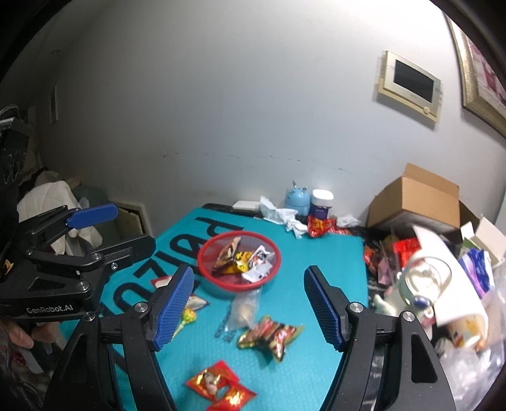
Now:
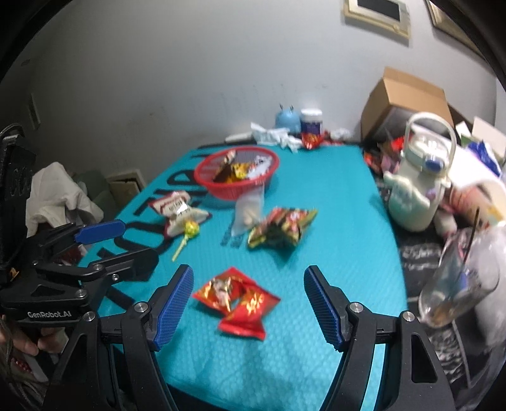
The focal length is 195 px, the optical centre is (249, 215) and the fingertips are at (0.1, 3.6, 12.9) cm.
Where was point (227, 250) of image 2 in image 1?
[219, 343]
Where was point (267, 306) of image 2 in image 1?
[246, 400]
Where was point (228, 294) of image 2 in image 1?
[216, 386]
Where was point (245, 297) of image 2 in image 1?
[230, 393]
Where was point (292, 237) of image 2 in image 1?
[276, 355]
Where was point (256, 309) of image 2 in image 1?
[237, 404]
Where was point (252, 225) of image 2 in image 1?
[244, 326]
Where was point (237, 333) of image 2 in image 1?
out of view
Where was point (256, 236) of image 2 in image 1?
[246, 341]
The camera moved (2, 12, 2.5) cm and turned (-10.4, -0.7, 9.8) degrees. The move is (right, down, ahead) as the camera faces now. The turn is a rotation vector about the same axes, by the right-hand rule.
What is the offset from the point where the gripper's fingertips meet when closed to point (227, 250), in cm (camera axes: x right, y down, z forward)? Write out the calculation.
Same point in image 1: (219, 343)
Lens distortion: too large to triangulate
Depth ≈ 29.9 cm
Right of the camera = (x - centre x) · depth / focal length = (227 - 249) · 29.9 / 195 = -3.4 cm
Down from the camera = (y - centre y) · depth / focal length = (250 - 215) · 29.9 / 195 = 5.4 cm
Offset = (right, down, depth) - fingertips = (-3.4, 5.4, 29.9) - (0.1, 3.6, 12.9) = (-3.5, 1.8, 17.0) cm
Is that point where the fingertips would close? no
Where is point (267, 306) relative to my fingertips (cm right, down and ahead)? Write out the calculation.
Same point in image 1: (246, 400)
Lens distortion: too large to triangulate
Depth ≈ 19.9 cm
Right of the camera ≈ 2.0 cm
Down from the camera ≈ 10.1 cm
Offset = (right, down, depth) - fingertips = (2.0, 10.1, 19.9) - (0.1, 3.6, 12.9) = (1.9, 6.5, 7.0) cm
Is that point where the fingertips would close? no
